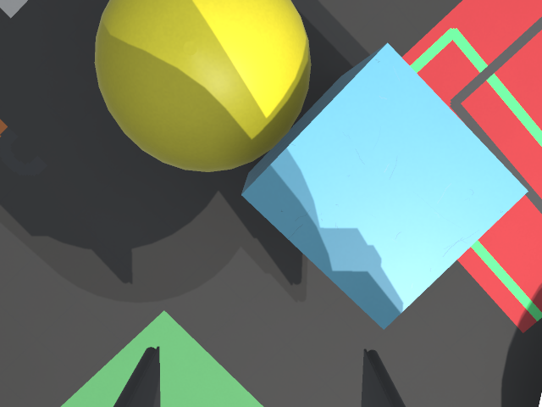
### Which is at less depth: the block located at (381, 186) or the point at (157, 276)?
The block located at (381, 186)

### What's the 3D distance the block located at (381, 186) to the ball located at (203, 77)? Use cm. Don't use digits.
Five centimetres

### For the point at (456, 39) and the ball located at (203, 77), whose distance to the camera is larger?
The point at (456, 39)

